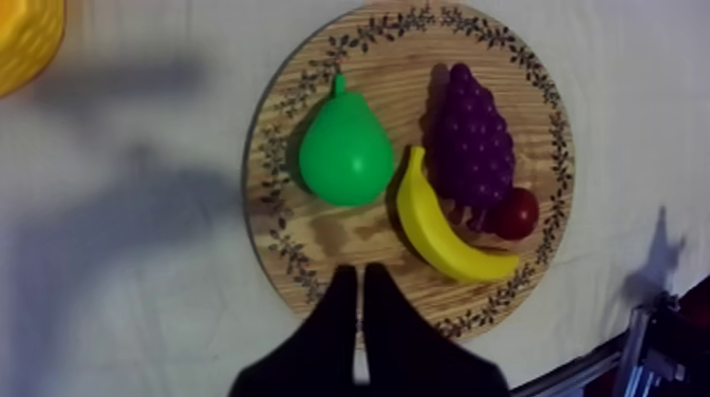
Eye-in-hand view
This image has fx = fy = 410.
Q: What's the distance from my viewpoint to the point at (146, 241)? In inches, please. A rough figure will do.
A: Somewhere near 12 in.
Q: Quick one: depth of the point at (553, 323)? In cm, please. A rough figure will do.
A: 43 cm, roughly.
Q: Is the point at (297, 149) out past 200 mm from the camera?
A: Yes.
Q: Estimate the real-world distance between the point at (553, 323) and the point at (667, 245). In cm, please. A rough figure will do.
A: Looks like 25 cm.
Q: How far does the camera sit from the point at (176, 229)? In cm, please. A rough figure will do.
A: 32 cm from the camera.
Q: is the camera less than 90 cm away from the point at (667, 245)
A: Yes.
